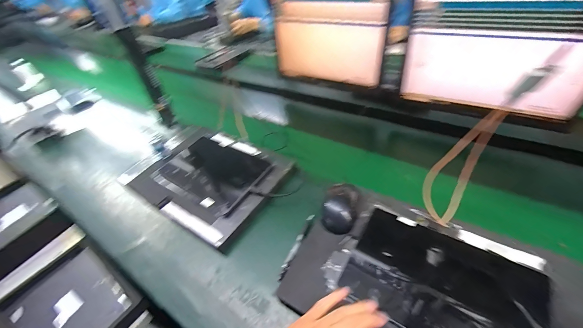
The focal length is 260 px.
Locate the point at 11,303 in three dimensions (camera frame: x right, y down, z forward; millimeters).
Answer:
(-620, 308, 564)

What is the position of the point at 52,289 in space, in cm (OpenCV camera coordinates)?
(-54.3, 28.5, 57.9)

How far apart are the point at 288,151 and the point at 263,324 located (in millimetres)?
395

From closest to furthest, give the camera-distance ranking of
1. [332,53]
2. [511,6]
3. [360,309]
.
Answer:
1. [360,309]
2. [511,6]
3. [332,53]

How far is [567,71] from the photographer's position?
495mm

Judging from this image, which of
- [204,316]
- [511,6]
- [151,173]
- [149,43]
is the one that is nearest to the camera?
[204,316]

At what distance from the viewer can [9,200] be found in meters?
0.747

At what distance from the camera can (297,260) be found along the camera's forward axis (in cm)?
44.3

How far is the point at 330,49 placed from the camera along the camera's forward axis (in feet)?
2.446

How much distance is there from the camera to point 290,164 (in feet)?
1.963

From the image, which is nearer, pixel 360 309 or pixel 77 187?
pixel 360 309

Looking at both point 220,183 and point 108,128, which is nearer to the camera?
point 220,183

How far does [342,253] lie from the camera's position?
0.430 m

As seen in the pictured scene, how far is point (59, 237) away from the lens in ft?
2.281

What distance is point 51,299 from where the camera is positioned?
1.831 feet

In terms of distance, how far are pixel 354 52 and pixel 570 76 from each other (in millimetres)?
443

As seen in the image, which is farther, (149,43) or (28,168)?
(149,43)

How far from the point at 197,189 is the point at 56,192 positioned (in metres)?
0.386

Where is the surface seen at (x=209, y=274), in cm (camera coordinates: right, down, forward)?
(-14.9, 20.2, 46.5)

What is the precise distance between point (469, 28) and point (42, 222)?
1.135 meters

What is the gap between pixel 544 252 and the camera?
392mm

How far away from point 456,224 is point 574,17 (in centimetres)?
43.0

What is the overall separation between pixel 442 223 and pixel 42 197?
1012 millimetres
